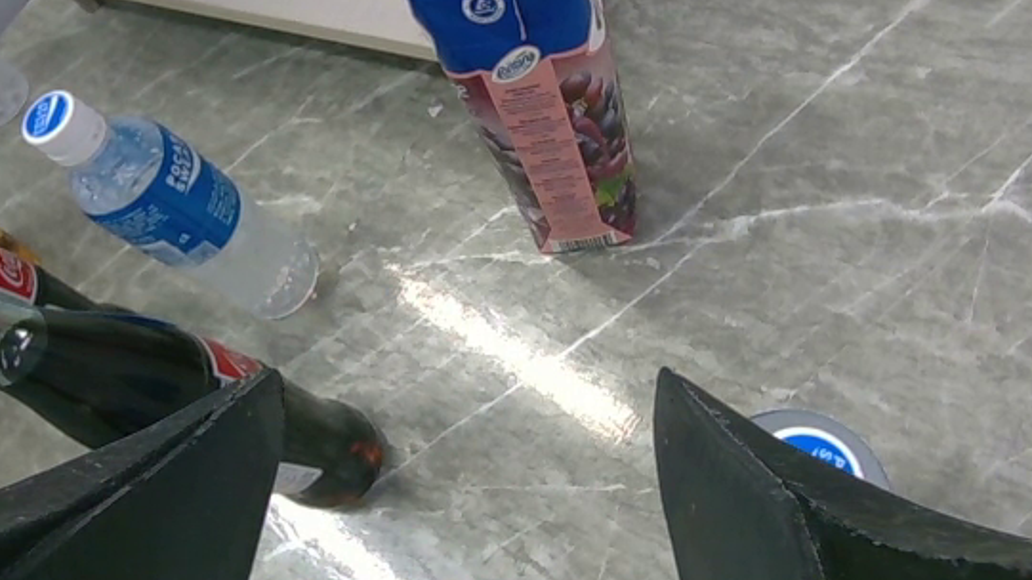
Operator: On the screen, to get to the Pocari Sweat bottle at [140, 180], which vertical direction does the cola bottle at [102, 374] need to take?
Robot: up
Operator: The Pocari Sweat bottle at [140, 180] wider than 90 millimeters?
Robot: no
